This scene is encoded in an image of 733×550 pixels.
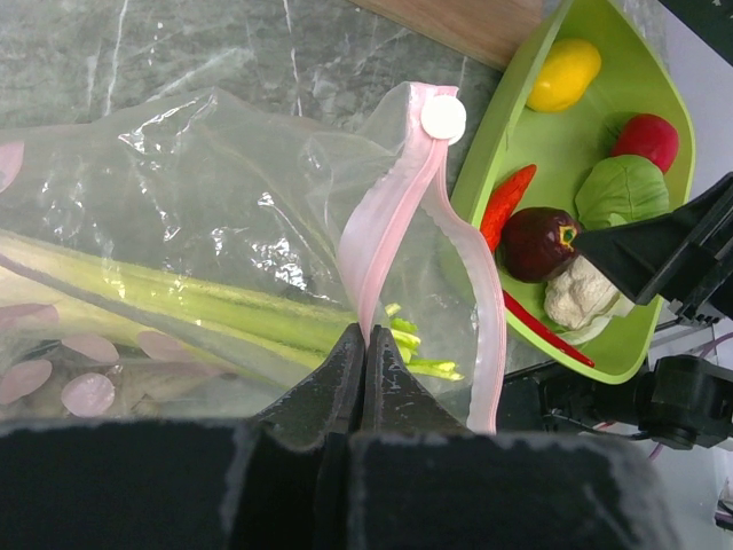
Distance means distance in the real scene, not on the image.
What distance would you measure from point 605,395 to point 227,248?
0.428 metres

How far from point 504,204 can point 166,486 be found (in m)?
0.470

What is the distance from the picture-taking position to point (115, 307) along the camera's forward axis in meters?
0.306

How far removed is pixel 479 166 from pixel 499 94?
0.094m

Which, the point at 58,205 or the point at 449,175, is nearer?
the point at 58,205

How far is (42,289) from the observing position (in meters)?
0.307

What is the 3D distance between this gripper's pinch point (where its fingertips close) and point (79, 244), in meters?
0.266

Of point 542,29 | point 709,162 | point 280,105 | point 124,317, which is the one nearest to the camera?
point 124,317

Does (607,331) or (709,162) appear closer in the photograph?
(607,331)

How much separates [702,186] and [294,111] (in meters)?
0.623

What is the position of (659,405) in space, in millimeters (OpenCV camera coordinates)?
(286, 127, 463)

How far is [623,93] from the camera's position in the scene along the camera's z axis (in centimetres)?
56.7

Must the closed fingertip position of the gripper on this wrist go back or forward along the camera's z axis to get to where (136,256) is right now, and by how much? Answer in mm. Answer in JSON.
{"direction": "forward", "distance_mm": 195}

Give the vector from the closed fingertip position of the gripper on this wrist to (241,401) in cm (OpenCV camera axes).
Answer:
(-9.4, 7.5, 22.0)

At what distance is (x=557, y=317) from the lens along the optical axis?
48.9cm

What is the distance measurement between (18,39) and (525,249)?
408mm

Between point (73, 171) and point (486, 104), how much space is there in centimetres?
38.3

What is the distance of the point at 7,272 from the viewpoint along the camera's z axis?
301 millimetres

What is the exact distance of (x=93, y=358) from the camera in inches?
12.85

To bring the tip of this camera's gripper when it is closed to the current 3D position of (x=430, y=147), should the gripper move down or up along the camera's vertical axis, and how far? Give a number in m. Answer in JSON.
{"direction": "up", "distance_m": 0.058}

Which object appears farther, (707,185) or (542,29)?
(707,185)

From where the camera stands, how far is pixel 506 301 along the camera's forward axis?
467 millimetres

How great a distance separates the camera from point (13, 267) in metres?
0.302

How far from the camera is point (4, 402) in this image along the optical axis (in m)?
0.308

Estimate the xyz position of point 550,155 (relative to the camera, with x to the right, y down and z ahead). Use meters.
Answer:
(0.207, -0.134, 0.543)

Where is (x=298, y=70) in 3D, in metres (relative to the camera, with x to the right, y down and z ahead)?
(-0.056, -0.170, 0.414)

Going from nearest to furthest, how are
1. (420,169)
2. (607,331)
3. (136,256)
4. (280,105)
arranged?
(420,169)
(136,256)
(280,105)
(607,331)
